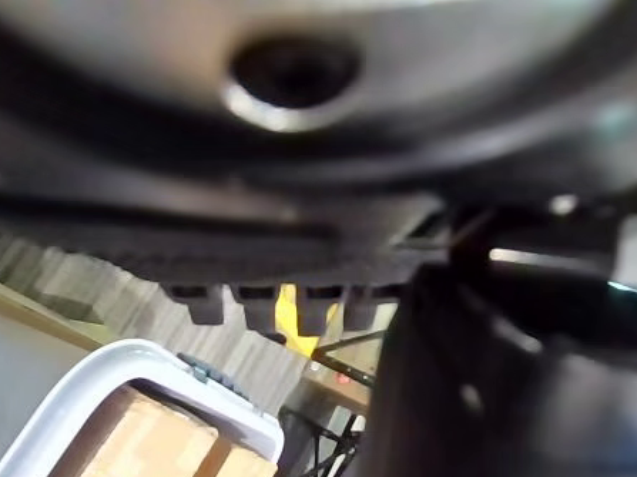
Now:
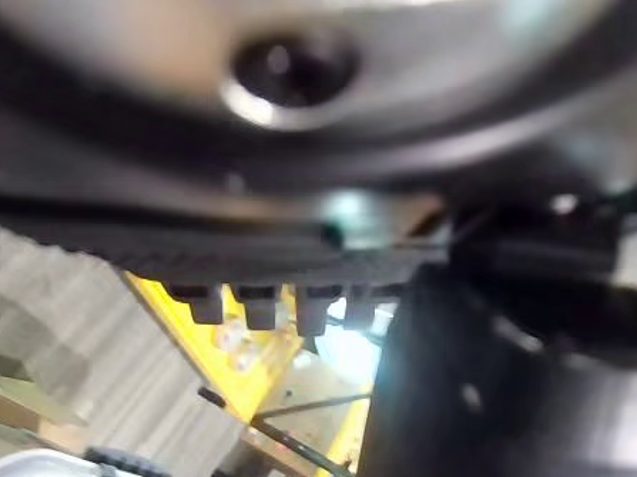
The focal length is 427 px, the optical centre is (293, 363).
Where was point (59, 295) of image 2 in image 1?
hidden
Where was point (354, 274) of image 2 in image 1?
on the gripper
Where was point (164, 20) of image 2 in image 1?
moved
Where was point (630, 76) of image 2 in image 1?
on the gripper
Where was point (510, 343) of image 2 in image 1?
on the gripper
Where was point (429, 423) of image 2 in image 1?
on the gripper
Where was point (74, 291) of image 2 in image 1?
hidden
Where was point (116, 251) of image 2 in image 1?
on the gripper
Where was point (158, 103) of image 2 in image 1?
on the gripper
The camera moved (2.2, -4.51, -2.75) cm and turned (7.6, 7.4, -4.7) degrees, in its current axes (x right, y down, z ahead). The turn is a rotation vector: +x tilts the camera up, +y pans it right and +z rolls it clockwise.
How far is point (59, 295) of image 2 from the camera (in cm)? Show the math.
Match in image 1: hidden, so can't triangulate
Estimated depth ≈ 100.8 cm
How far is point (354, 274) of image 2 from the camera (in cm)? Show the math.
Match in image 1: it moves with the camera, so can't triangulate
Estimated depth ≈ 7.2 cm
